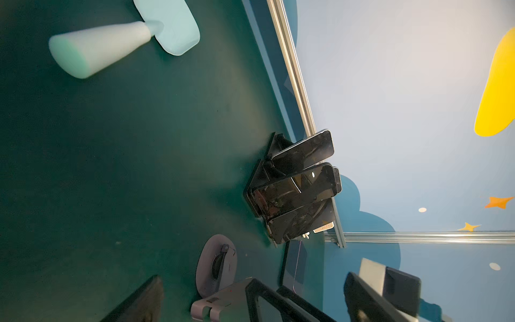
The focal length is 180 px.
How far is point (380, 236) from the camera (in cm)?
88.7
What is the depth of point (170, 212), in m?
0.204
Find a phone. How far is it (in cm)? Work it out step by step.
Location: (312, 150)
Endpoints: (275, 167), (331, 140)
Size in pixels = sqrt((331 - 275)**2 + (167 - 140)**2) = 62 px
Actual size ~ 13.8 cm
Distance from the camera = focal length * actual size / size in pixels = 180 * 13.8 / 62 = 40.1 cm
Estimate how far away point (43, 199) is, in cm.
12.2
